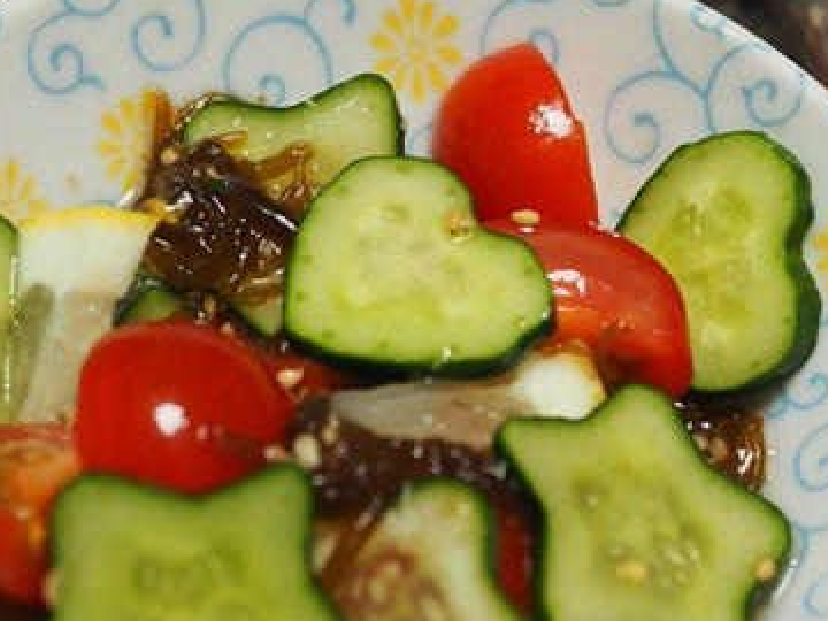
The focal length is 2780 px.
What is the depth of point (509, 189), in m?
0.328
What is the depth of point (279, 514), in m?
0.280
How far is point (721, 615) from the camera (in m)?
0.293
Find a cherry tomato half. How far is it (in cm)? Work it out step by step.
Pixel: (178, 405)
Edge pixels: (77, 396), (288, 417)
Size in pixels = √((288 − 77)² + (417 − 396)²) = 212 px
Actual size ≈ 2.2 cm
Distance = focal length × actual size ÷ size in pixels = 2780 × 2.2 ÷ 212 = 28.8 cm
